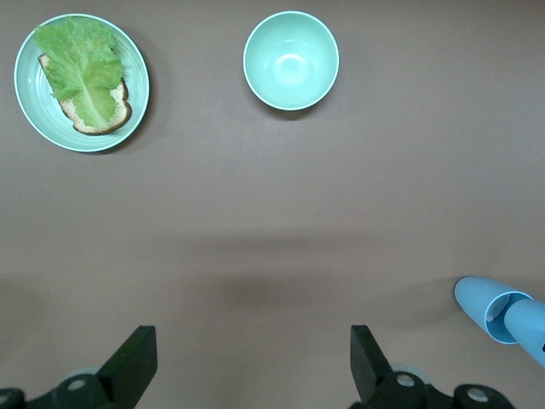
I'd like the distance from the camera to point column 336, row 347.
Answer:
576 millimetres
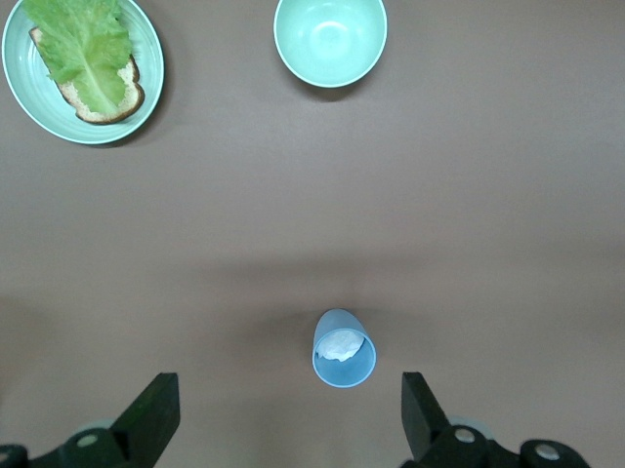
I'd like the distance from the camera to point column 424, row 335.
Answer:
576 millimetres
